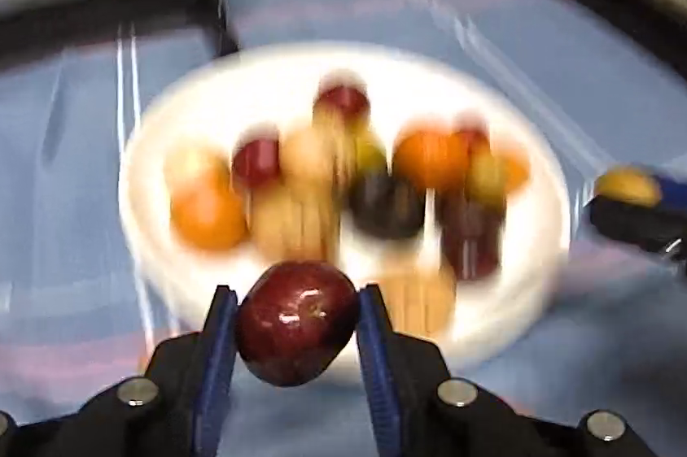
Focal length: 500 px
> Suppose the yellow fruit at (x=629, y=189) leans over sideways onto the dark red apple. Which side of the yellow fruit at (x=629, y=189) should be propped, left or right, camera's view?
left
> Which edge should a side-to-side scan start from, left or right, if the yellow fruit at (x=629, y=189) is meant to come ahead of the dark red apple?
right
